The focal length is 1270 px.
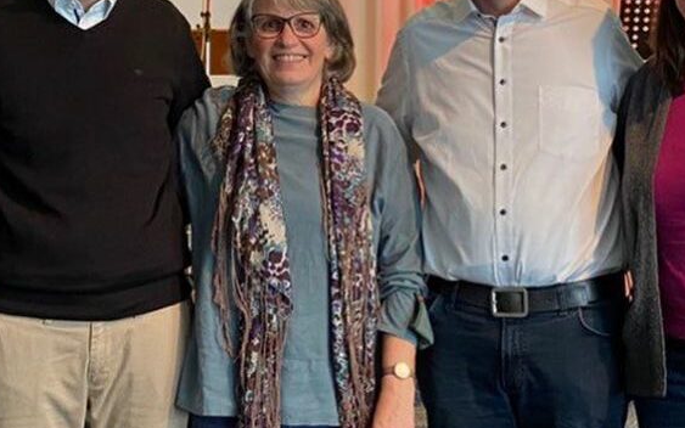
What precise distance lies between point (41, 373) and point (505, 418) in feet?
2.59

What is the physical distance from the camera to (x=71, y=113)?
6.60 ft

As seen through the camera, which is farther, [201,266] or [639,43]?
[639,43]

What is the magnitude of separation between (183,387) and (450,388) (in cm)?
46

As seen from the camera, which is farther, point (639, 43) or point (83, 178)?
point (639, 43)

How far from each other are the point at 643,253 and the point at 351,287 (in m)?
0.49

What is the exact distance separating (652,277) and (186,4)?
3670 mm

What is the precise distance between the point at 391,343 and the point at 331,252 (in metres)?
0.19

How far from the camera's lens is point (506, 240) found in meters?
2.17

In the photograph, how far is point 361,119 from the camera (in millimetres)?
2045

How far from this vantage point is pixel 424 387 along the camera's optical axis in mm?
2261

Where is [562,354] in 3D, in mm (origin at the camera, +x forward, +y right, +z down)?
(2151, 376, 240)

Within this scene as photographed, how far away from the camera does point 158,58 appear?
210 cm

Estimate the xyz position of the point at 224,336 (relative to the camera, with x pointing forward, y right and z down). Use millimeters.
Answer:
(2035, -188, 195)

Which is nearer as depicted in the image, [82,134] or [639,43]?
[82,134]

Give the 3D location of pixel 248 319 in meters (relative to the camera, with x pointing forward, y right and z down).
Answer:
(1.99, -0.15, 0.16)

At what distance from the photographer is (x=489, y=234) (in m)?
2.18

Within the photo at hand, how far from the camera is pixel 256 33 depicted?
2.02m

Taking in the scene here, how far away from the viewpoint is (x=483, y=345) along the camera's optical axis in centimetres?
218

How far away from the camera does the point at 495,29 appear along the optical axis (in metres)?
2.25

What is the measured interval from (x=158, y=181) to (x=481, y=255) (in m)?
0.56
